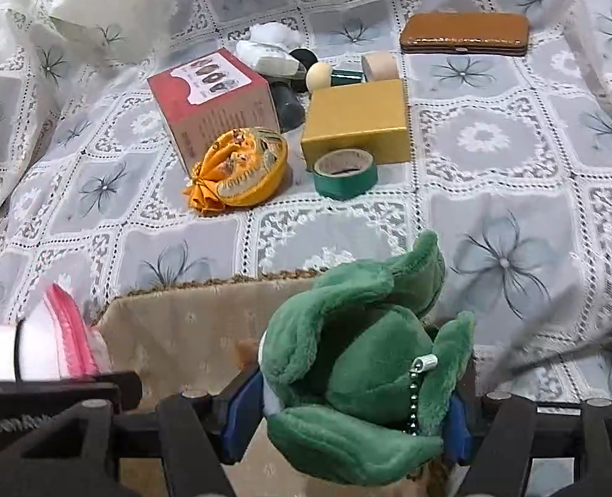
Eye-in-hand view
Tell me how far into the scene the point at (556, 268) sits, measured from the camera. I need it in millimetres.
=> 265
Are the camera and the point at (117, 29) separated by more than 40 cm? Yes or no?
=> Yes.
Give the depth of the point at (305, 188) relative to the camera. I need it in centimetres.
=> 36.3
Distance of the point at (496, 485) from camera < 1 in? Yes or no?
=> No.
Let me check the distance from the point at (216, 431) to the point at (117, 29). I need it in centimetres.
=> 68.6
